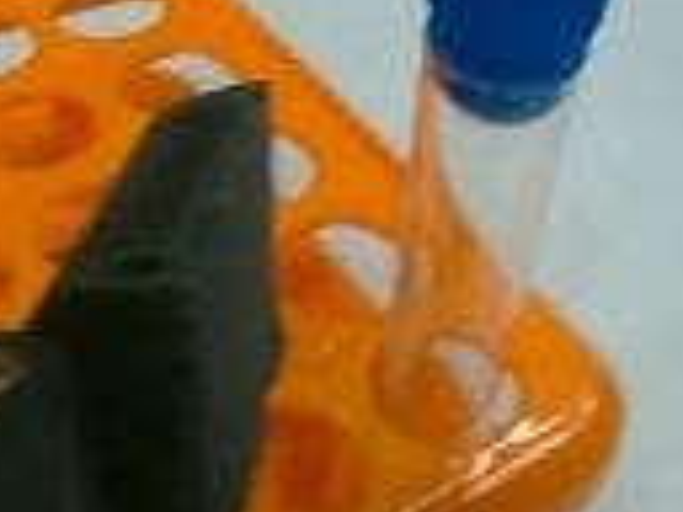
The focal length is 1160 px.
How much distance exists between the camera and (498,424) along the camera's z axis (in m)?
0.139

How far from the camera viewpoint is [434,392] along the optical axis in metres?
0.133

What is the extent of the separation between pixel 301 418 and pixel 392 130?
11.9cm

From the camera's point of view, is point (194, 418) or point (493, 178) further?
point (493, 178)

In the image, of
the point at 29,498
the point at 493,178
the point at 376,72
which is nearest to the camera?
the point at 29,498

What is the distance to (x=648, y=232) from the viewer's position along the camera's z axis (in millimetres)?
231

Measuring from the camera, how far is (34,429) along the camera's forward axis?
6.8cm

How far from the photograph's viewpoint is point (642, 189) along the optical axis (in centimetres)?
24.0

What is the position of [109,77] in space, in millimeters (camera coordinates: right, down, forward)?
(-35, -27, 177)

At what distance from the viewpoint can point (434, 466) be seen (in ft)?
0.438

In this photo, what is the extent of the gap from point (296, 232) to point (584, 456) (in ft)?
0.159

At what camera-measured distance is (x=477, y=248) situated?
11.6 centimetres

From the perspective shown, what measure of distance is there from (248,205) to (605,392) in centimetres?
6.8

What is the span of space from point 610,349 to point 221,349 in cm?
14.0

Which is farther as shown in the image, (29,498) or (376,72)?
(376,72)

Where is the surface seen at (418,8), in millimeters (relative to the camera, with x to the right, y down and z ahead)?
(19, -60, 277)

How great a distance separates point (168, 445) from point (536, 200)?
50mm

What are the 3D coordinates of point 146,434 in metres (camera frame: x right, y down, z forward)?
(-0.013, 0.011, 0.078)

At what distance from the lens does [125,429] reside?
0.255 ft

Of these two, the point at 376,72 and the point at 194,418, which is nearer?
the point at 194,418

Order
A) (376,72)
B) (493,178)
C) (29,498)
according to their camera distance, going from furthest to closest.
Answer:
(376,72) → (493,178) → (29,498)

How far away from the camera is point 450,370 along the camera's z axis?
130 mm
